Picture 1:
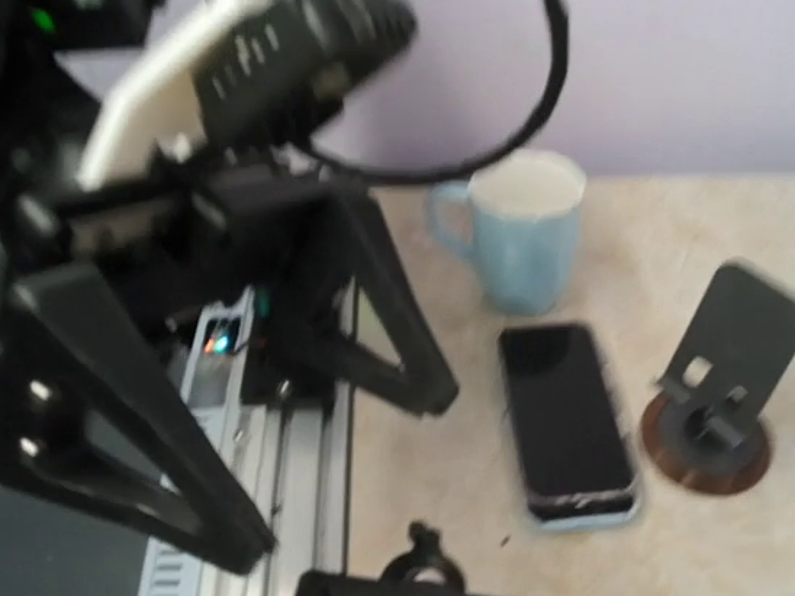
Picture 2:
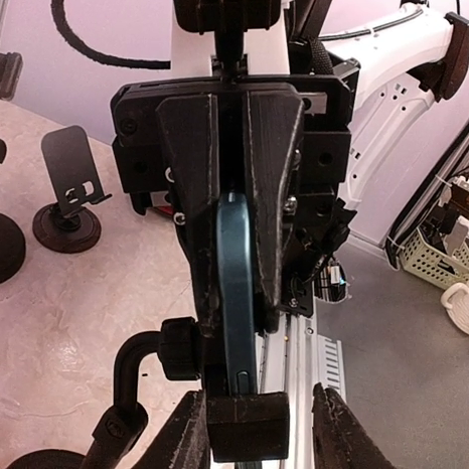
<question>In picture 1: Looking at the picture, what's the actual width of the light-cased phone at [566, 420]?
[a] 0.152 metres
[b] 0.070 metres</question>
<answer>[b]</answer>
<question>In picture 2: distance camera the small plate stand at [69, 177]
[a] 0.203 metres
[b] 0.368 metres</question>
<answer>[b]</answer>
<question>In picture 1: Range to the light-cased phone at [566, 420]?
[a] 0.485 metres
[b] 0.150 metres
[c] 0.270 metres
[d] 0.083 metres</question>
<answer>[a]</answer>
